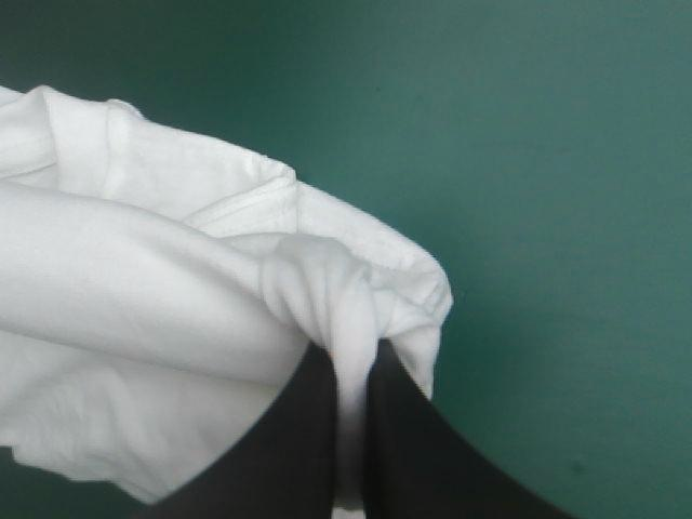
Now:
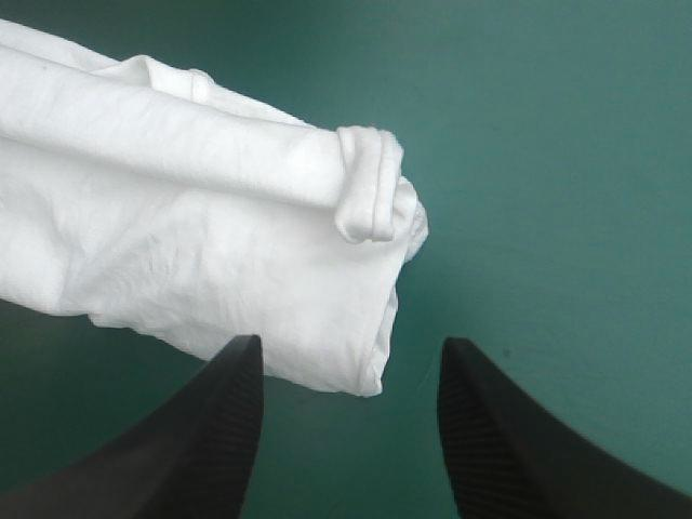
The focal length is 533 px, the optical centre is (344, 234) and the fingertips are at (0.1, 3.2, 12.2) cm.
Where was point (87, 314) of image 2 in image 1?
[9, 446]
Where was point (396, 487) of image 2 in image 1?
out of view
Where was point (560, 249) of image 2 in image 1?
[650, 315]
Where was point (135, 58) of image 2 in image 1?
[37, 90]
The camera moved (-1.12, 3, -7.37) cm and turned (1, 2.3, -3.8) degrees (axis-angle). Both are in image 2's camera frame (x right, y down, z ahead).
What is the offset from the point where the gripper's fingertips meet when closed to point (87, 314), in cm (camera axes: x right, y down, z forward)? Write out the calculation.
Same point in image 1: (9, 446)
Lens distortion: small
Without the rotation = (9, 446) rotated by (-1, -2.3, 3.8) degrees = (-38, 439)
Shift in x = -38 - 87 = -125 px
Pixels from centre = -38 - 344 = -382 px
Depth = (focal length * move right - pixels from centre * move ahead) / shift = (533 * (-1.12) - (-382) * (-7.37)) / (-125) = (-596.96 - 2815.34) / (-125) = -3412.3 / (-125) = 27.3 cm
Right of the camera = (x - centre x) * depth / focal length = (87 - 344) * 27.3 / 533 = -13.2 cm
Down from the camera = (y - centre y) * depth / focal length = (314 - 234) * 27.3 / 533 = 4.1 cm
From the fingertips = (right, down, depth) - fingertips = (-13.2, 4.1, 27.3) - (0.1, 3.2, 12.2) = (-13.3, 0.9, 15.1) cm
Would the fingertips close on that exact spot? no
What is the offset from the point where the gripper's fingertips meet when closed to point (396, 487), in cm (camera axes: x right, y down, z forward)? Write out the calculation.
Same point in image 1: out of view, so can't triangulate
Depth ~ 25.9 cm
Right of the camera = (x - centre x) * depth / focal length = (396 - 344) * 25.9 / 533 = 2.5 cm
Down from the camera = (y - centre y) * depth / focal length = (487 - 234) * 25.9 / 533 = 12.3 cm
From the fingertips = (right, down, depth) - fingertips = (2.5, 12.3, 25.9) - (0.1, 3.2, 12.2) = (2.4, 9.1, 13.7) cm
Would the fingertips close on that exact spot? no
